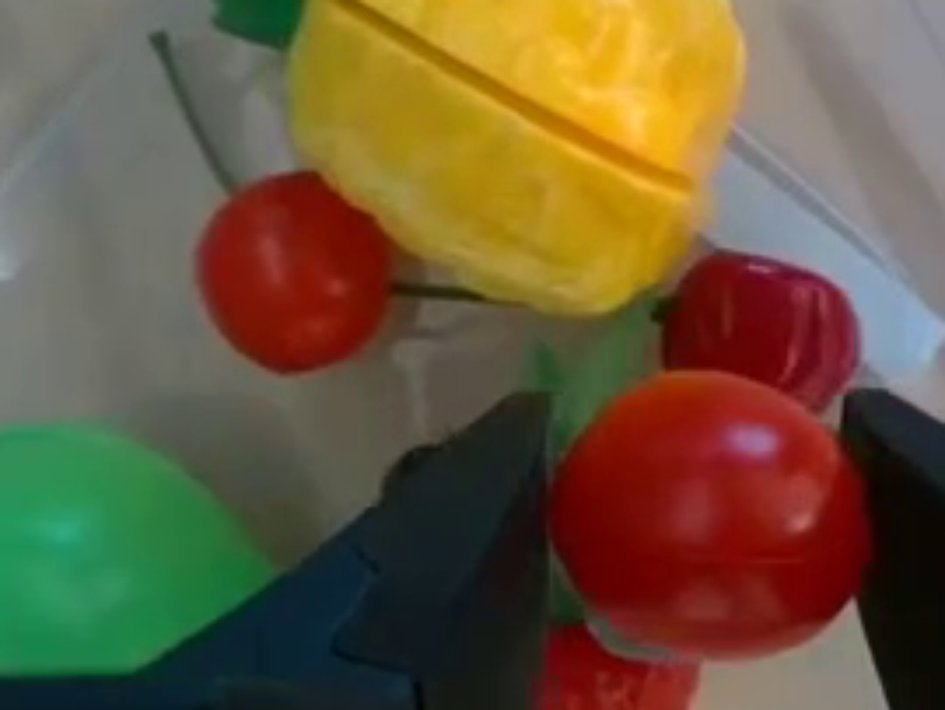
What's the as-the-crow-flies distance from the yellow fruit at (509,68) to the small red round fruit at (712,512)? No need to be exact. I'd say 5 centimetres.
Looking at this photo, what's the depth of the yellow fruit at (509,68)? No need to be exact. Roughly 12 centimetres from the viewpoint.
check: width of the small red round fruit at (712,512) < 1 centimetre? No
